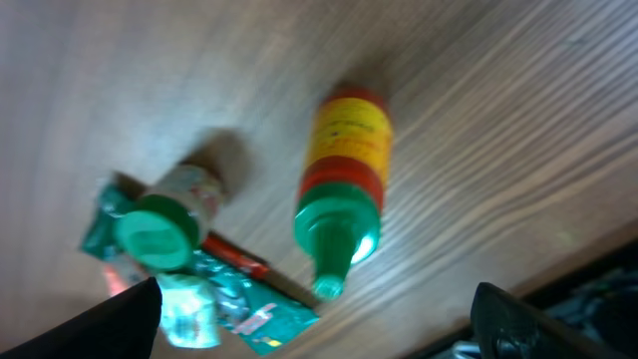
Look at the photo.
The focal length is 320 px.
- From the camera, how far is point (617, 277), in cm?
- 28.5 centimeters.
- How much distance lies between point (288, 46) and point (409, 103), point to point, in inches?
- 4.2 inches.
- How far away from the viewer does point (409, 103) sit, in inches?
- 10.3 inches.
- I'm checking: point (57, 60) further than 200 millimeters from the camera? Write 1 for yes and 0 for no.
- 1
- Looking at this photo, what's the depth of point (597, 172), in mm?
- 267 millimeters.
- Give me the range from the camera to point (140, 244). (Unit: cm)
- 27.0 centimeters.
